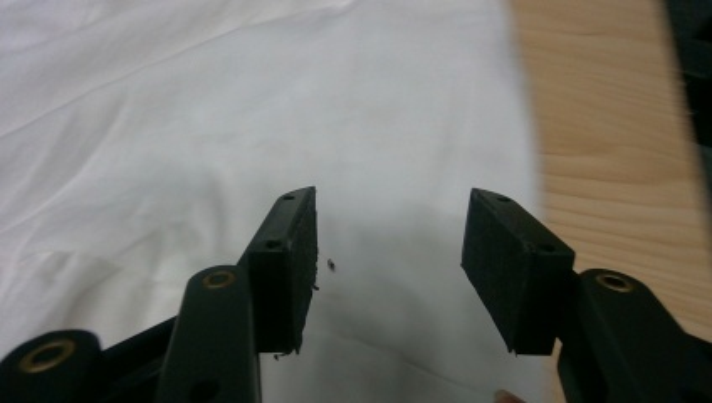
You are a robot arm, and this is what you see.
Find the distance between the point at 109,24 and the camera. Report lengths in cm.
The point at 109,24 sits about 22 cm away.
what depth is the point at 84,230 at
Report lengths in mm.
Estimated at 160 mm.
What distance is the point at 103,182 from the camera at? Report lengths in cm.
Roughly 17 cm.
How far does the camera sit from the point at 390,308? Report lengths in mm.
The depth is 145 mm.
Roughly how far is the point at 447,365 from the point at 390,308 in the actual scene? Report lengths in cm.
They're about 3 cm apart.
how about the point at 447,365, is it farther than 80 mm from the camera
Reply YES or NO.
YES
